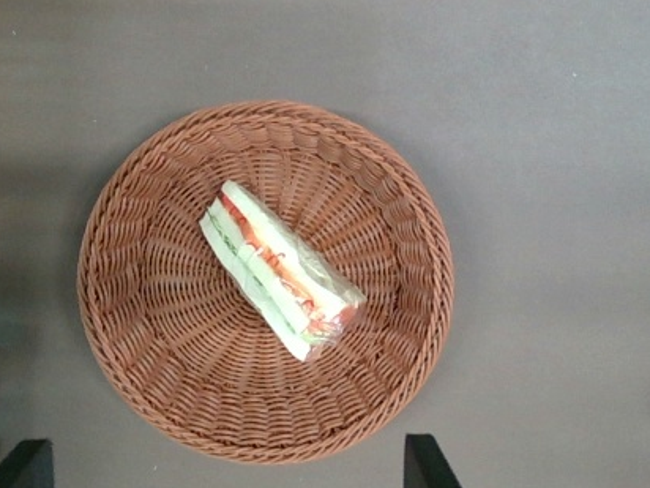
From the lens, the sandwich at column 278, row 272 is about 43 centimeters away.
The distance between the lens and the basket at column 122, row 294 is 51 centimeters.
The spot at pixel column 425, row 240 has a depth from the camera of 48 centimeters.
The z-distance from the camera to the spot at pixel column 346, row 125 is 45 centimeters.
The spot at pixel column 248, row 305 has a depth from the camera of 52 centimeters.
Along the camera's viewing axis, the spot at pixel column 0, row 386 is 55 centimeters out.
